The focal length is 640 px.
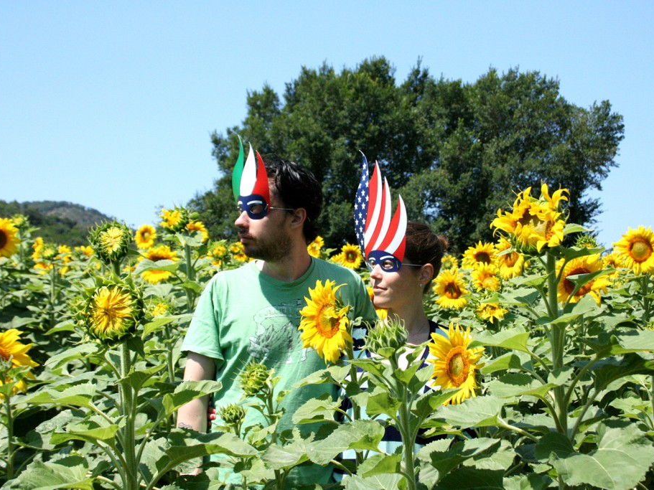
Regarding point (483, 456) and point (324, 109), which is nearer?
point (483, 456)

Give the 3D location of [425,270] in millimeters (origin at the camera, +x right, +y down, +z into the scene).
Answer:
(505, 133, 3275)

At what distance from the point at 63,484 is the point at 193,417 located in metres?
0.93

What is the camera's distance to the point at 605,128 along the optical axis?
3021 cm

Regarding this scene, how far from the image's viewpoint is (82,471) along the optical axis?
6.35ft

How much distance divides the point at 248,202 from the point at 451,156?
2755 centimetres

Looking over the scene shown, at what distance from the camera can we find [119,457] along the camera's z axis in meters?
1.86

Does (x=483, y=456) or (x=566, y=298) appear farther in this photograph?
(x=566, y=298)

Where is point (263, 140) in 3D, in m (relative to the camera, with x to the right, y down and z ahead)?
(-3.00, -4.94, 30.39)

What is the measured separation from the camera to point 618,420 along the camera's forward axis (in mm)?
1603

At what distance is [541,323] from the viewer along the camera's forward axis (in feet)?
5.40

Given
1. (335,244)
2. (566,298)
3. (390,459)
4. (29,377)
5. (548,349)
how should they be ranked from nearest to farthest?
(390,459) < (548,349) < (566,298) < (29,377) < (335,244)

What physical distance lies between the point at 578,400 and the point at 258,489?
1494 millimetres

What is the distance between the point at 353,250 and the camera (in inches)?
279

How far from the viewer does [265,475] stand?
1.91 meters

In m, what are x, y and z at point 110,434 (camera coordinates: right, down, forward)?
(-0.58, 0.51, 1.73)

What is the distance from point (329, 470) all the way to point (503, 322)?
105 cm

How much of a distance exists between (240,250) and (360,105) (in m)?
23.7

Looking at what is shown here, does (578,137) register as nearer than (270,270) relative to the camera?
No

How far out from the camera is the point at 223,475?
8.16 feet

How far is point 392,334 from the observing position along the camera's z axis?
1661mm

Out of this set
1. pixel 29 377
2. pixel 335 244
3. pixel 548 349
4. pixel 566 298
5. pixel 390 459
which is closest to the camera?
pixel 390 459

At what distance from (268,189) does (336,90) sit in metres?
28.4
